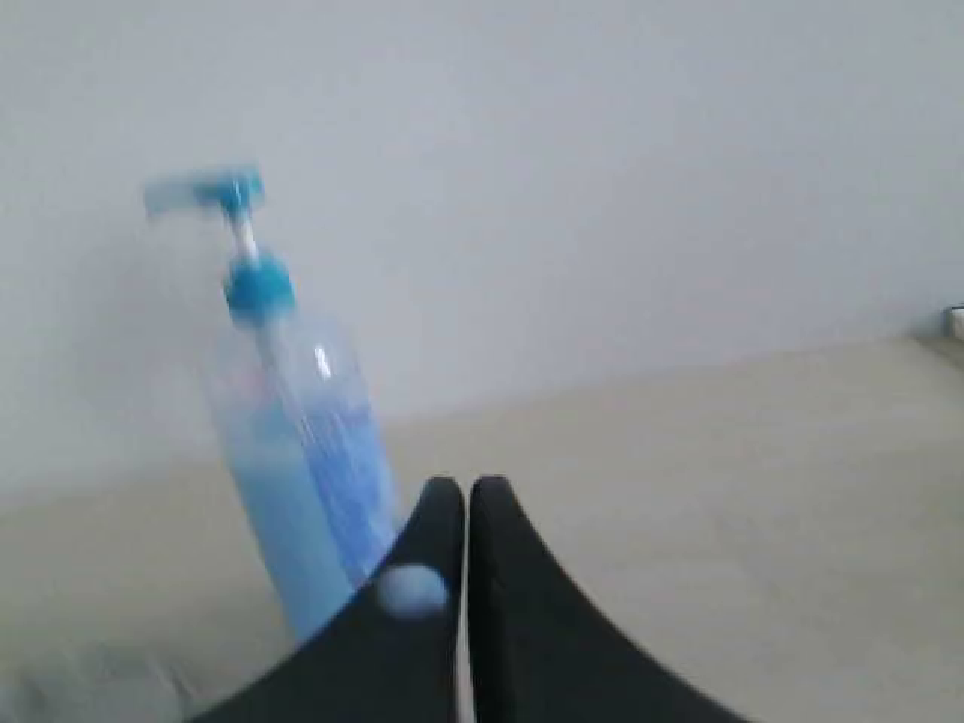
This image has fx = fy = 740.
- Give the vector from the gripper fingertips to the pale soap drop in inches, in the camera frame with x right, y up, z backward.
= [-0.3, 0.1, 1.5]
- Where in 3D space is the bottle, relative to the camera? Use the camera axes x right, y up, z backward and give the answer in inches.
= [-3.8, -2.9, -15.5]
